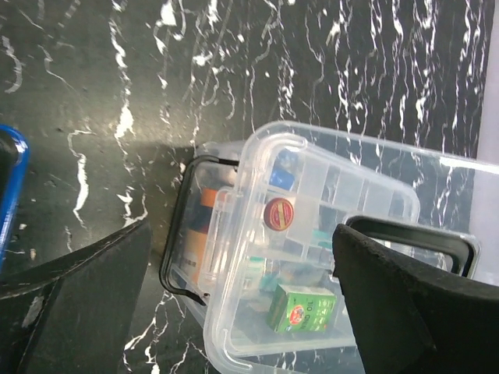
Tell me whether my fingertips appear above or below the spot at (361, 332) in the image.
Above.
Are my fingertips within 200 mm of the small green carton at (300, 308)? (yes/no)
Yes.
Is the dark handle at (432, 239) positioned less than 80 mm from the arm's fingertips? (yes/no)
No.
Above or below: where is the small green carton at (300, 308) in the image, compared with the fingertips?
Below.
